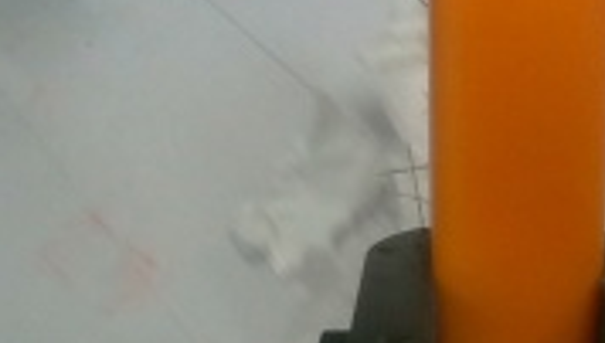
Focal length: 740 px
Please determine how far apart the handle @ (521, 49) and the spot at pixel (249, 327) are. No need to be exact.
about 178 mm

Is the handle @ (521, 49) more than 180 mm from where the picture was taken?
no

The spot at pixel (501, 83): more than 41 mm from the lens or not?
yes

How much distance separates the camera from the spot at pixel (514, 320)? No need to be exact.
about 84 mm

